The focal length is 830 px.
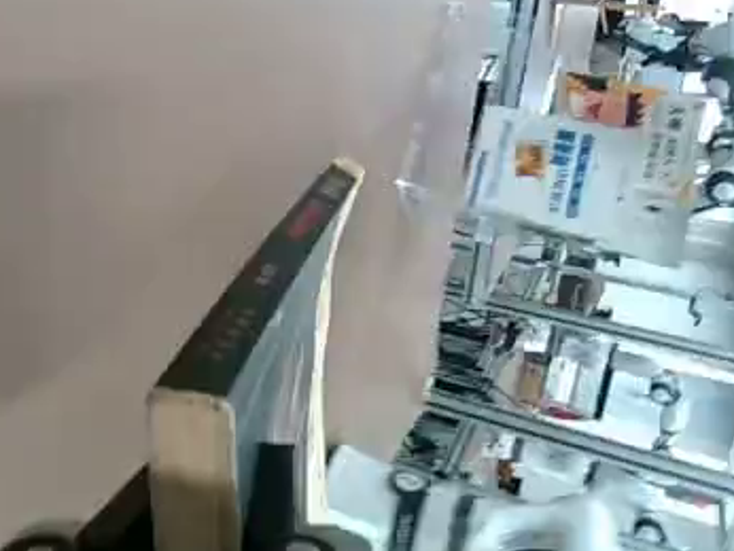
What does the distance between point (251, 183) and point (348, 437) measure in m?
0.655

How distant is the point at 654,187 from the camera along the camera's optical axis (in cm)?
127.1

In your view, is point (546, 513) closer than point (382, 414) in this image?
Yes

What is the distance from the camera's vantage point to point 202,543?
4.55 inches

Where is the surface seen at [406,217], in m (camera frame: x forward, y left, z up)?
(1.326, -0.059, 0.094)

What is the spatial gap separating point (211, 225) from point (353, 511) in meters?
0.606

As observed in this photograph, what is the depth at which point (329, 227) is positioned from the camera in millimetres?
212

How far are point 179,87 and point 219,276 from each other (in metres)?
0.193

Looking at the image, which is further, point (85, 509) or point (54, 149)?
point (85, 509)

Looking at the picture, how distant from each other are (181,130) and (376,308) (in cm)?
71.6

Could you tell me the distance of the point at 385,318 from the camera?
4.381 ft

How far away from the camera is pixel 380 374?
1403 millimetres

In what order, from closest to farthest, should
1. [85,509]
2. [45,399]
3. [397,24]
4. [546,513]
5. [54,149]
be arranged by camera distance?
[54,149]
[45,399]
[85,509]
[397,24]
[546,513]

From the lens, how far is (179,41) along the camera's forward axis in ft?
1.835

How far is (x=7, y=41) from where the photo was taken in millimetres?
399

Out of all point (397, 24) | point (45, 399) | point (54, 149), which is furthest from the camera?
point (397, 24)

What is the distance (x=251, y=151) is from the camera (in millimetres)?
715

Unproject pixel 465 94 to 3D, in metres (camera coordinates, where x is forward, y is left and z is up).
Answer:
(1.547, -0.180, 0.339)

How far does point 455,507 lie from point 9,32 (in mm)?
904

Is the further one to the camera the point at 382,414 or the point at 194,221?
the point at 382,414

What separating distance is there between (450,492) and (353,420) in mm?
197

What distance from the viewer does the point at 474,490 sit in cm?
116.7

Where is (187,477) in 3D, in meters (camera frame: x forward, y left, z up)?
(0.113, 0.025, -0.028)
